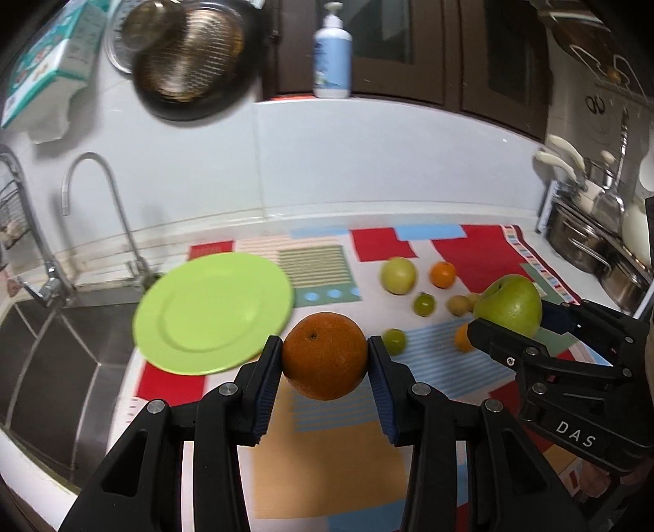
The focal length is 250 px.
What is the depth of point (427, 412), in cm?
6.2
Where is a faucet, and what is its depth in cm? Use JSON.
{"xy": [139, 268], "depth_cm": 34.2}
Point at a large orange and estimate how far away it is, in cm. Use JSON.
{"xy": [325, 350], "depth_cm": 9.8}
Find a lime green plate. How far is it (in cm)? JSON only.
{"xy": [209, 314], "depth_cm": 29.8}
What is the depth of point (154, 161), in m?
0.329
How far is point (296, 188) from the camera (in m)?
0.414
